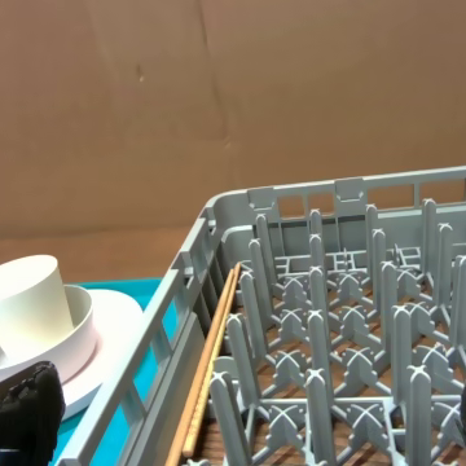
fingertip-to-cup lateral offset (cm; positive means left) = 20.5
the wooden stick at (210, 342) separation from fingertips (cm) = 26.9
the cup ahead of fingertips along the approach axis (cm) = 21.8
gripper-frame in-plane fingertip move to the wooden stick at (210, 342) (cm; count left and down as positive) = (4.4, 16.1)
